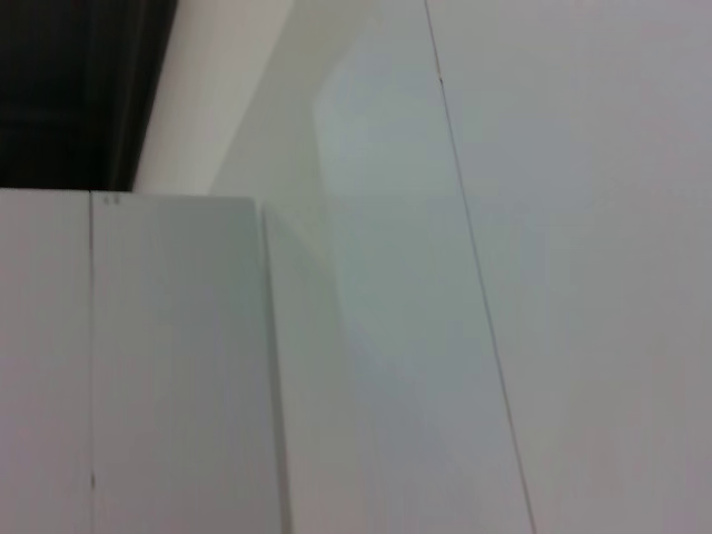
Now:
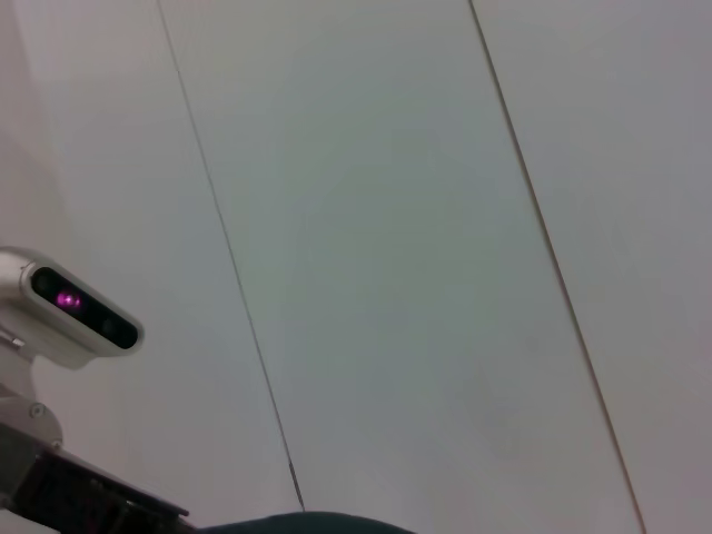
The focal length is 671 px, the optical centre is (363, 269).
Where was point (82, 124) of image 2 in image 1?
[370, 232]
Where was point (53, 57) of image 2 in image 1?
[351, 170]
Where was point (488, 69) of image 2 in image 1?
out of view
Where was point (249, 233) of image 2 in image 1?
[531, 361]
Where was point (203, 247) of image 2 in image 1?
[475, 366]
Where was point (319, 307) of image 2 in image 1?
[611, 460]
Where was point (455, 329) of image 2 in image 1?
out of view
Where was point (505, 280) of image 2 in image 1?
out of view
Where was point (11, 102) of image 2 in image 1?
[308, 207]
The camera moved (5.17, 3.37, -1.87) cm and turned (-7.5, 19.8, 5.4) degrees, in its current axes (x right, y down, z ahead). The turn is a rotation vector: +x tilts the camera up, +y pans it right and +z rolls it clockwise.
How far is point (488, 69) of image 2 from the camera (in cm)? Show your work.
In image 1: out of view, so can't triangulate
Depth ≈ 47.6 cm
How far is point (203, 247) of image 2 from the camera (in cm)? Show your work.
In image 1: (475, 366)
Lens distortion: small
Corrected for the turn = (475, 366) rotated by (7.5, -19.8, -5.4) degrees = (245, 277)
Parallax in x = 245 − 203 = 42 px
Pixels from centre = 245 − 363 = -118 px
Depth = (focal length × move right − pixels from centre × move ahead) ÷ parallax = (671 × 5.17 − (-118) × (-1.87)) ÷ 42 = (3469.07 − 220.66) ÷ 42 = 3248.41 ÷ 42 = 77.3 cm
